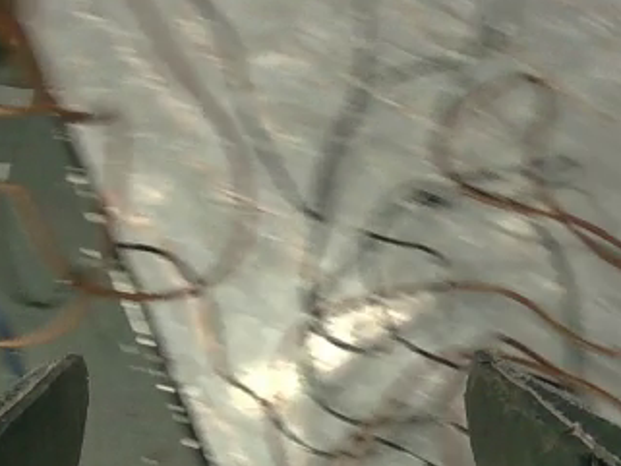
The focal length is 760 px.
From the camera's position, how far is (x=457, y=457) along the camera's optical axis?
0.709 ft

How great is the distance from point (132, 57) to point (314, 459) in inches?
6.70

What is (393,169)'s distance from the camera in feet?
0.800

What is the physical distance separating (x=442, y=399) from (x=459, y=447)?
15 mm

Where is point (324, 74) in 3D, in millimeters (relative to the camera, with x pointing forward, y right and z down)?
(262, 4, -54)

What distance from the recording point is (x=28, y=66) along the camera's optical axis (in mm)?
321

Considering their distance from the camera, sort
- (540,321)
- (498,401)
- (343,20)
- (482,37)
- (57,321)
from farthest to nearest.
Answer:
1. (57,321)
2. (343,20)
3. (482,37)
4. (540,321)
5. (498,401)

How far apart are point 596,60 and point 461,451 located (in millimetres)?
120

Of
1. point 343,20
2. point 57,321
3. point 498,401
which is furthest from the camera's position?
point 57,321

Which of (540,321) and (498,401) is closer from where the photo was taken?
(498,401)

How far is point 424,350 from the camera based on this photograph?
227 millimetres

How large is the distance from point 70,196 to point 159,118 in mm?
48

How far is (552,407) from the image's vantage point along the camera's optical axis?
112mm

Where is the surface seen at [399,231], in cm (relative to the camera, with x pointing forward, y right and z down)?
(23.9, 2.8, 0.0)

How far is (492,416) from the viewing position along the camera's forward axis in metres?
0.133

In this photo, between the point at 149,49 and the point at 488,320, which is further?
the point at 149,49

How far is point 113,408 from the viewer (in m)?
0.267

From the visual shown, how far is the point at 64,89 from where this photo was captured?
311 mm

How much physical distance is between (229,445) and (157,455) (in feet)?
0.093

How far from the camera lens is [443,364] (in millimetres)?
224

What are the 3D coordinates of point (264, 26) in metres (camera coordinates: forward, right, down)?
(0.277, -0.017, -0.074)

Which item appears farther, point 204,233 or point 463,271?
point 204,233

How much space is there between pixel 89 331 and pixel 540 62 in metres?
0.181
